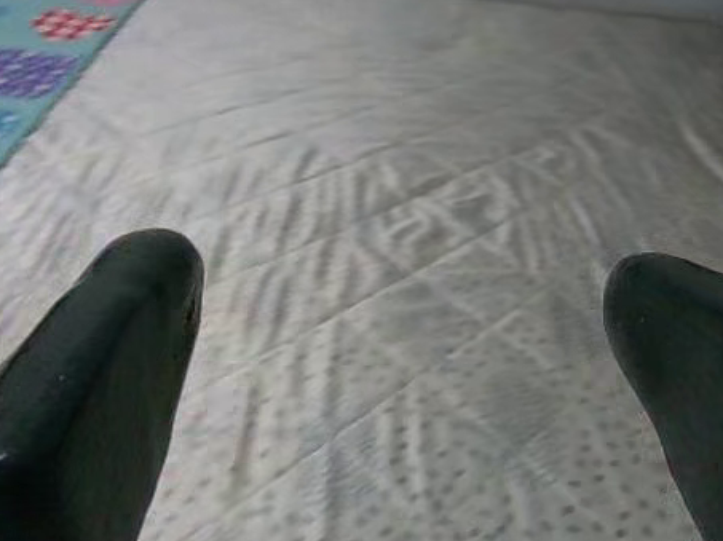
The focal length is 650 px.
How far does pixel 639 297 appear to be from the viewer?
0.10 meters

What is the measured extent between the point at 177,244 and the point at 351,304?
1.638 ft

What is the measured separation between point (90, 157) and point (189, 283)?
702 millimetres

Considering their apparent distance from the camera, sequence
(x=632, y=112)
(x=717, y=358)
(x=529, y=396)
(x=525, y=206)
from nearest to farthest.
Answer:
(x=717, y=358) → (x=529, y=396) → (x=525, y=206) → (x=632, y=112)

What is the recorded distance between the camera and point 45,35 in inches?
37.08

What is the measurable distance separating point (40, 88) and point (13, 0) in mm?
303

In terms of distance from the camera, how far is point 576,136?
34.97 inches

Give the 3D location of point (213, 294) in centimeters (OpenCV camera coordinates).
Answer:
(-13.2, 2.1, 58.3)

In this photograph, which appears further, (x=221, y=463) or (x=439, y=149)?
(x=439, y=149)

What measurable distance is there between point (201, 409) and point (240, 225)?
0.22 m

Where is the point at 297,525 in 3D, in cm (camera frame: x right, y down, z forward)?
(-4.1, 16.5, 43.3)

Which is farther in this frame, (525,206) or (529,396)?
(525,206)

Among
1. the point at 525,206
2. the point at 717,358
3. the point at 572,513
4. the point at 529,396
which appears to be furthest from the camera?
the point at 525,206

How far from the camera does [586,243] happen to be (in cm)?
70.4

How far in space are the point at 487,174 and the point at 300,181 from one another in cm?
22.9

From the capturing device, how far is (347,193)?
28.41 inches

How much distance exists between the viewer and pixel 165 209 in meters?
0.67

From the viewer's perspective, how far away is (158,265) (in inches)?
3.46

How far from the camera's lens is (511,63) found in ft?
3.48

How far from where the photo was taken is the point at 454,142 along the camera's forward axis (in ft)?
2.75

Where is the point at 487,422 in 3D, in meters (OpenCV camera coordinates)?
(0.098, 0.117, 0.510)

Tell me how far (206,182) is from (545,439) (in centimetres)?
43.4

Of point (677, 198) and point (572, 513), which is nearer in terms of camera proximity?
point (572, 513)
